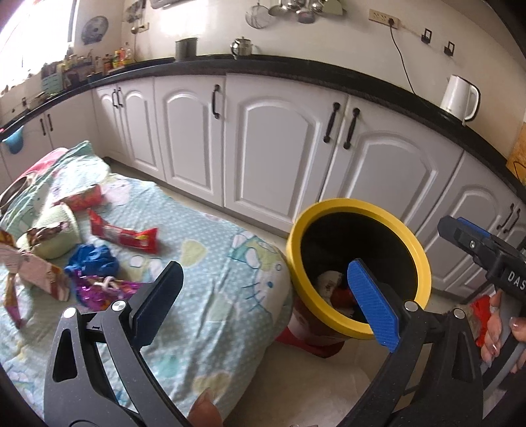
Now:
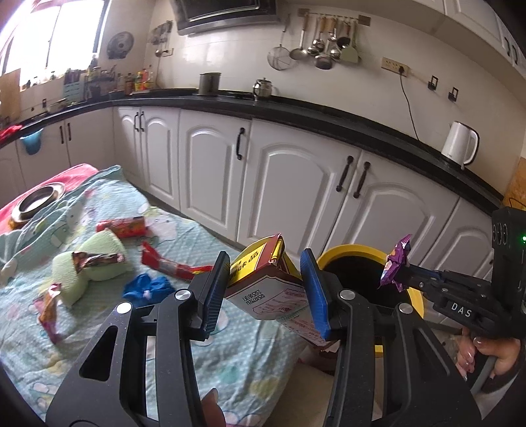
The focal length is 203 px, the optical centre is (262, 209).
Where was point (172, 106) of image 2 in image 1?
[145, 76]
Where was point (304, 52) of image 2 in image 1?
[284, 8]
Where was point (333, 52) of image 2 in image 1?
[315, 5]
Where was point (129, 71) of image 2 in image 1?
[106, 52]
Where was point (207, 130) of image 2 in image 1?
[182, 94]
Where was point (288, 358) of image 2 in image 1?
[246, 347]
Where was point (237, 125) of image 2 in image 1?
[211, 83]
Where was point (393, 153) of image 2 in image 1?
[385, 98]
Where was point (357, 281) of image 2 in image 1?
[353, 240]
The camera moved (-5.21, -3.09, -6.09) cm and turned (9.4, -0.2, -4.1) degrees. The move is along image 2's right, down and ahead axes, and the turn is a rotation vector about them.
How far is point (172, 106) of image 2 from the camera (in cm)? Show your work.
In image 1: (145, 76)
Lens distortion: too large to triangulate
Estimated depth ~ 80.1 cm
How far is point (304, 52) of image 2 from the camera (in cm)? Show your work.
In image 1: (284, 8)
Lens distortion: too large to triangulate
Estimated depth ~ 89.7 cm
